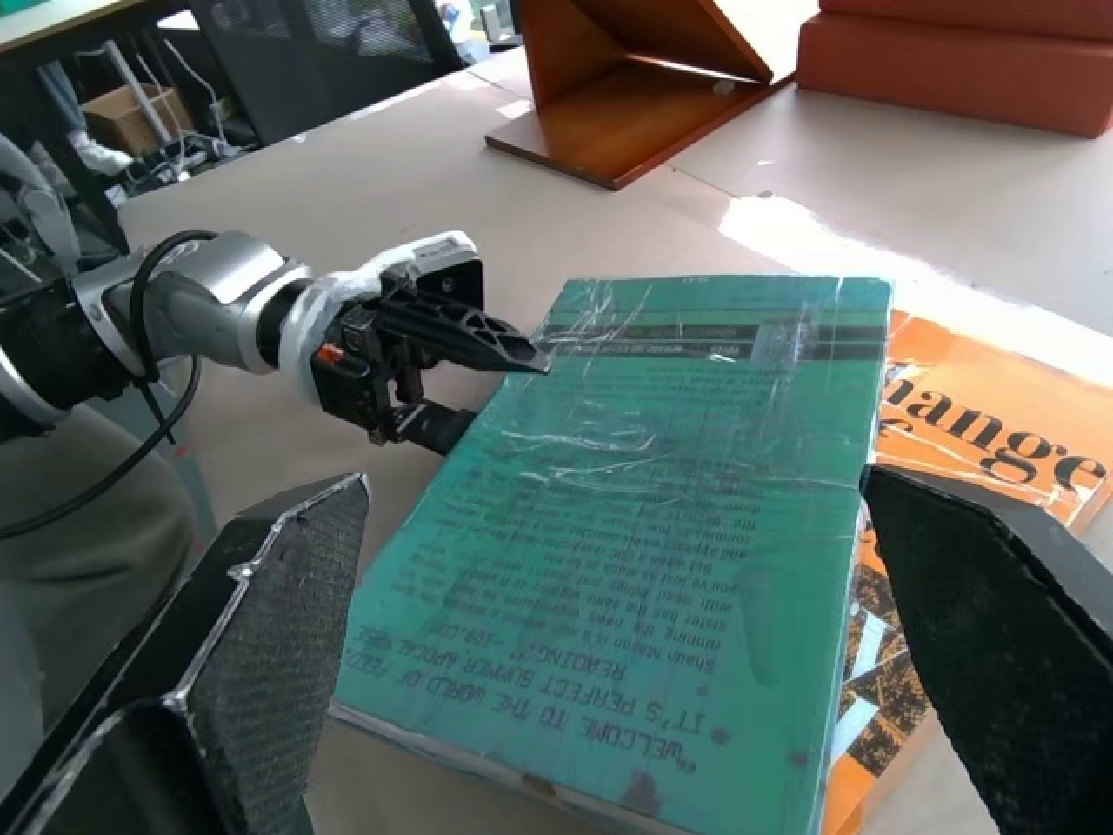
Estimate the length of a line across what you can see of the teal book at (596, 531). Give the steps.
Real size: about 16.1 cm
Edge pixels: (418, 507), (850, 567)
Size in the image = sqrt((850 - 418)^2 + (567 - 507)^2) = 436 px
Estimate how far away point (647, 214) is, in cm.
46.7
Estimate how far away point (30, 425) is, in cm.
35.4
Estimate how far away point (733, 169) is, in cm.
48.7
